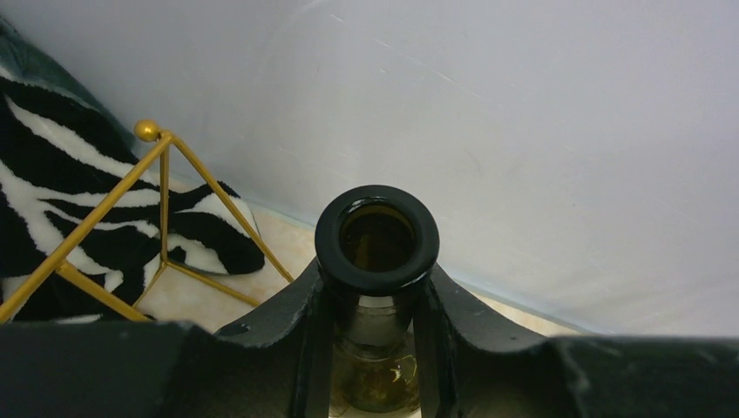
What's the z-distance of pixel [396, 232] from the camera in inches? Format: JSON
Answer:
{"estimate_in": 4.3}
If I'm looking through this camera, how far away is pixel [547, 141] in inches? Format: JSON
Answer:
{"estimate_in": 12.3}
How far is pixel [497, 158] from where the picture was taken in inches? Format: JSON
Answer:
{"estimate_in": 13.3}
